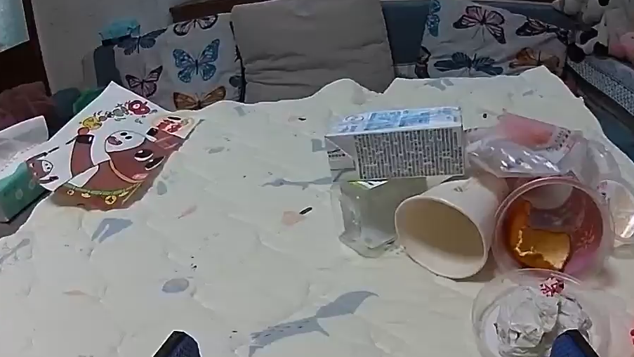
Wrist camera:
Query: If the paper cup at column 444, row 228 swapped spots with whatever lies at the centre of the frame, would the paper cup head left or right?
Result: left
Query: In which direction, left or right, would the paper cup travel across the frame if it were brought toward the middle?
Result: left
